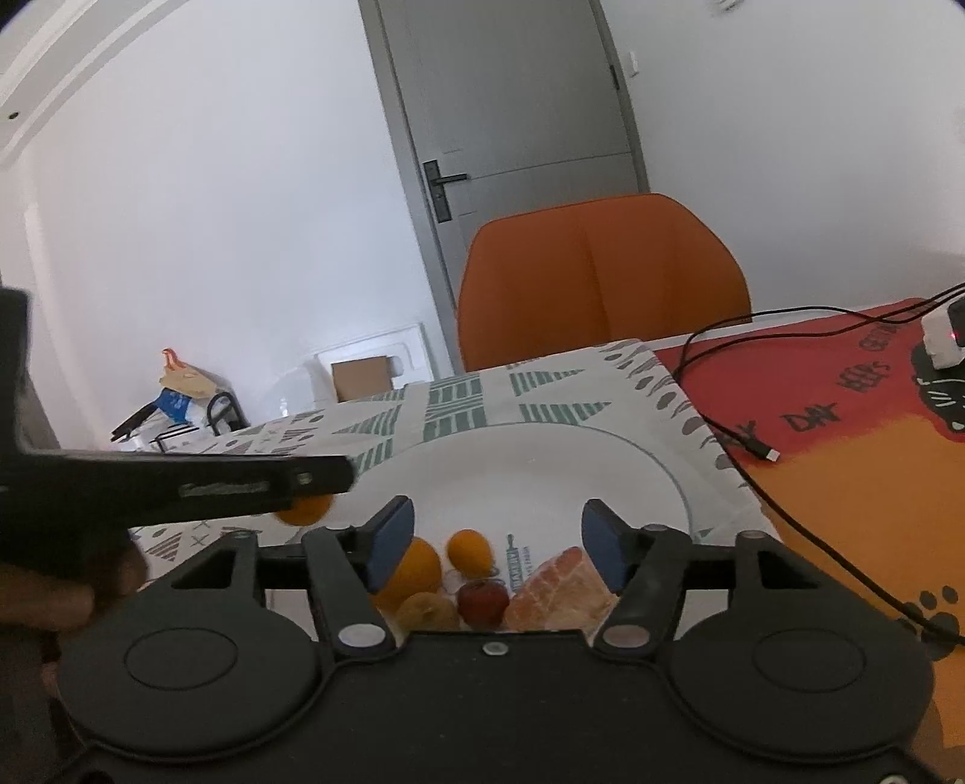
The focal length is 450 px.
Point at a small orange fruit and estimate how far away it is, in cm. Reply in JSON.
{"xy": [469, 550], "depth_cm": 21.1}
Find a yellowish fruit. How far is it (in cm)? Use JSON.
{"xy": [426, 611], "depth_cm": 17.8}
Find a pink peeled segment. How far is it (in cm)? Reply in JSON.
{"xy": [558, 588], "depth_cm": 18.2}
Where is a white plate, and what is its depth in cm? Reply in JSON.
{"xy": [634, 477], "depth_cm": 22.7}
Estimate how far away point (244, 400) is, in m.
1.82
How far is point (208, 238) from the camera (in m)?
1.53
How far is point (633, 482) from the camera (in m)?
0.23
